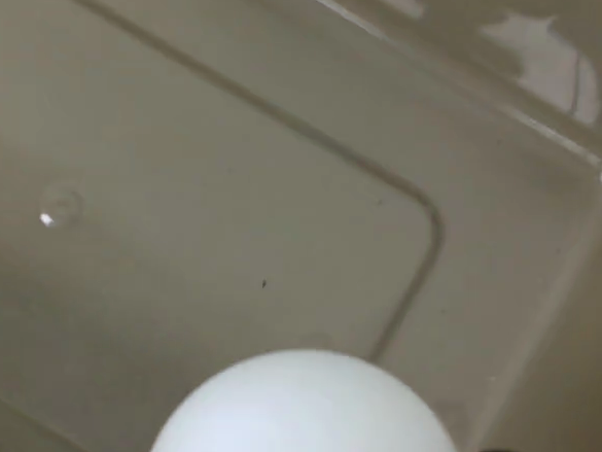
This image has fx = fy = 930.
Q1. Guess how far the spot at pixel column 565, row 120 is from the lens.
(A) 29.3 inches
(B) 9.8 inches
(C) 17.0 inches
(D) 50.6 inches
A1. (B) 9.8 inches

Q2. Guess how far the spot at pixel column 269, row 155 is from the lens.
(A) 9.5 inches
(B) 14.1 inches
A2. (A) 9.5 inches

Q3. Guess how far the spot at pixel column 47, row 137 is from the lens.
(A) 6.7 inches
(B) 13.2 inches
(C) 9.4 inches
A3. (C) 9.4 inches

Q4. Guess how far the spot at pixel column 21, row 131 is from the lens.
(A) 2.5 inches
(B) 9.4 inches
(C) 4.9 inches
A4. (B) 9.4 inches

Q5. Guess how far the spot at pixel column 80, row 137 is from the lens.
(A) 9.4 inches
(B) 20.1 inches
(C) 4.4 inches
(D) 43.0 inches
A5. (A) 9.4 inches

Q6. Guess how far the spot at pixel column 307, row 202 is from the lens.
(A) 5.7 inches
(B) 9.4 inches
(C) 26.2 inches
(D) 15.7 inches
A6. (B) 9.4 inches

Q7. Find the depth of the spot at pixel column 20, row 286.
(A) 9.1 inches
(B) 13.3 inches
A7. (A) 9.1 inches

